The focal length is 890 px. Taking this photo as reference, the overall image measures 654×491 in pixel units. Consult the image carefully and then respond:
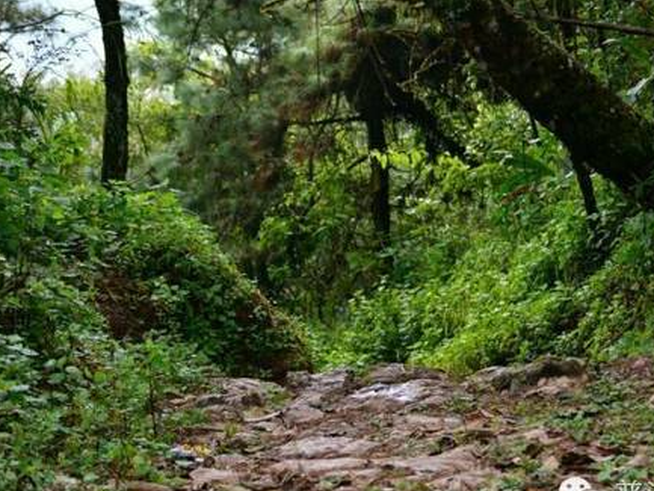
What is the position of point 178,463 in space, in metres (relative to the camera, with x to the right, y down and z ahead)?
(-0.66, 0.97, 4.04)

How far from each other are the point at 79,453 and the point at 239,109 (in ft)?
36.5

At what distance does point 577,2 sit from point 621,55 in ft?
2.91

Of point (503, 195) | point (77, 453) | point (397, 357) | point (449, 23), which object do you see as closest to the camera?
point (77, 453)

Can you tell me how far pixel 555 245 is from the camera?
8.13 meters

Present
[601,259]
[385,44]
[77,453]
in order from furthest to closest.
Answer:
1. [385,44]
2. [601,259]
3. [77,453]

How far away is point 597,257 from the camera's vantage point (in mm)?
7403

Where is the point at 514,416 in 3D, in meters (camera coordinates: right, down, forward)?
(0.95, 0.86, 4.52)

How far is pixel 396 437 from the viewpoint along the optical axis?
4410mm

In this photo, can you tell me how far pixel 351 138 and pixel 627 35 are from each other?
1004cm

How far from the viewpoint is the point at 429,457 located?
3823mm

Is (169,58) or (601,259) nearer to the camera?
(601,259)

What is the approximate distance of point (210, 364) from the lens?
707cm

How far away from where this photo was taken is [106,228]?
319 inches

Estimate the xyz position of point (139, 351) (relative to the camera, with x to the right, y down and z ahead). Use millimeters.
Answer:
(-1274, 719, 6151)

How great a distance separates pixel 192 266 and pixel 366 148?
8737 mm

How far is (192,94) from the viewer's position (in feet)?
48.1

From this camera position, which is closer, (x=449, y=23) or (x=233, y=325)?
(x=449, y=23)

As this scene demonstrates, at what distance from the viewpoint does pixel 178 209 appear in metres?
8.92

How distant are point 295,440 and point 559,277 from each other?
4.09m

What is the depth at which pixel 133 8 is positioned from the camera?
465 inches

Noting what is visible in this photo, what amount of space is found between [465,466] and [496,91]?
7062 mm

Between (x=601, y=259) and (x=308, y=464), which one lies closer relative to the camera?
(x=308, y=464)
